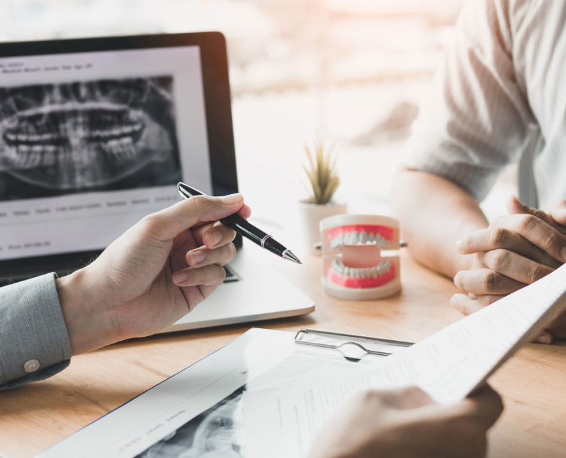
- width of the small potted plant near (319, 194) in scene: 0.05 m
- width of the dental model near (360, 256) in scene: 0.08 m
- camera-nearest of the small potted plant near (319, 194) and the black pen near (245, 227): the black pen
